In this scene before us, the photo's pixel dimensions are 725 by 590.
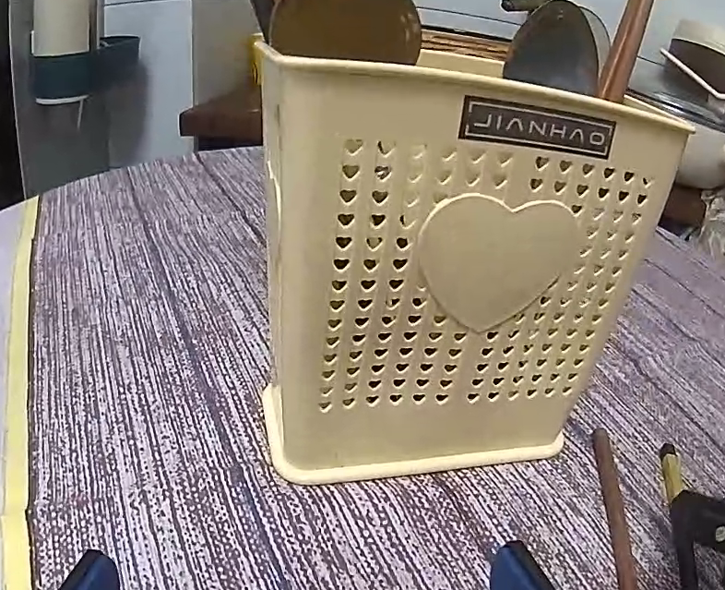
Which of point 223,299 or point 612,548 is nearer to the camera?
point 612,548

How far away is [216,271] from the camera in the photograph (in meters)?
0.343

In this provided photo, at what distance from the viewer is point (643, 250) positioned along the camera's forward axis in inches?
7.46

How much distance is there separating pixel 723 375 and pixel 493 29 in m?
0.969

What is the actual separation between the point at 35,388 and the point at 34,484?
0.064 metres

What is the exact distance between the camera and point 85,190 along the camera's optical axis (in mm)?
466

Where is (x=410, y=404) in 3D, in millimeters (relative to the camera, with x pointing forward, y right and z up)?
(205, 18, -40)

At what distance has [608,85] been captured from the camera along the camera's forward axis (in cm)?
19.9

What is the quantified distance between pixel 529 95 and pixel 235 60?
3.123ft

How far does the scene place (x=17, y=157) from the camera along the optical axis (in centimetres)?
65.6

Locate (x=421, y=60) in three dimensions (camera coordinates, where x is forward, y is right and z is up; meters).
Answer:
(0.200, 0.024, 0.089)

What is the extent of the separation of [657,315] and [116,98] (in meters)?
0.854

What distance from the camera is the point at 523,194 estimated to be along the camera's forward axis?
0.541 feet

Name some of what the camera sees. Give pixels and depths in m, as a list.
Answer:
- holder (465, 260): 0.172 m

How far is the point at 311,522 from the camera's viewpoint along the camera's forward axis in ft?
0.634

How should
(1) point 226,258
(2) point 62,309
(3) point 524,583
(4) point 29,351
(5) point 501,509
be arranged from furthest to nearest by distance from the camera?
(1) point 226,258, (2) point 62,309, (4) point 29,351, (5) point 501,509, (3) point 524,583

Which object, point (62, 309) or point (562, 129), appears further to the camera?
point (62, 309)

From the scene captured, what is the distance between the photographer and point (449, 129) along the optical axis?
5.85 inches
